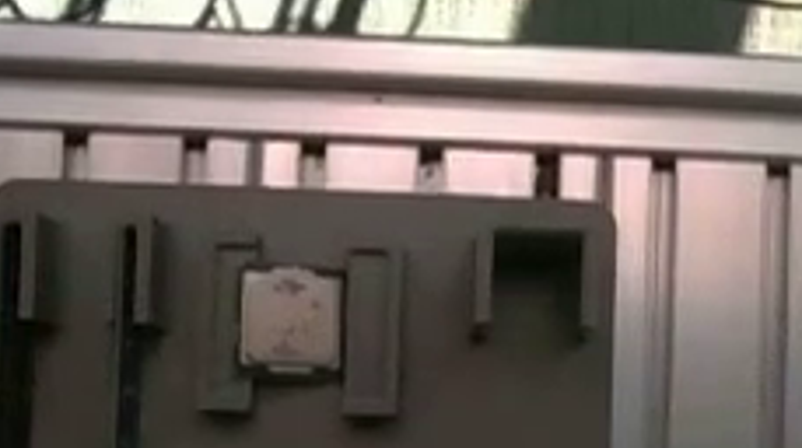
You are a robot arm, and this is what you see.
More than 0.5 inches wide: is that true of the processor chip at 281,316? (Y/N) Y.
